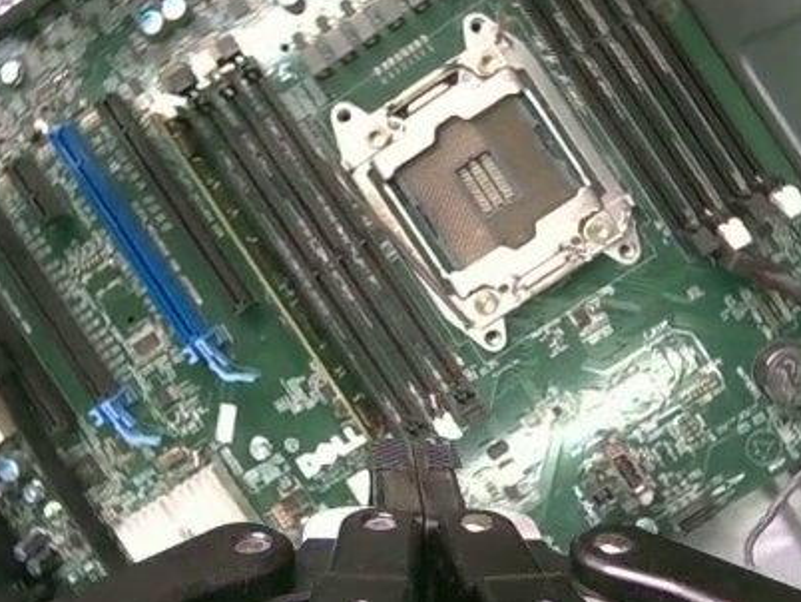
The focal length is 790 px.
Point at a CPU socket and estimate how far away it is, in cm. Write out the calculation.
Position in the image: (495, 190)
Opposite edges: (420, 82), (555, 282)
Span in the image = √((555 − 420)² + (282 − 82)²) = 241 px
Physical span ≈ 8.5 cm
Depth = focal length × physical span / span in the image = 790 × 8.5 / 241 = 27.9 cm
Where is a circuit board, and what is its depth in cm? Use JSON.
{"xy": [614, 403], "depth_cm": 28.0}
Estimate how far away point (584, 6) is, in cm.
27.4
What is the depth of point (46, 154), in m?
0.291
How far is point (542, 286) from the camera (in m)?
0.276
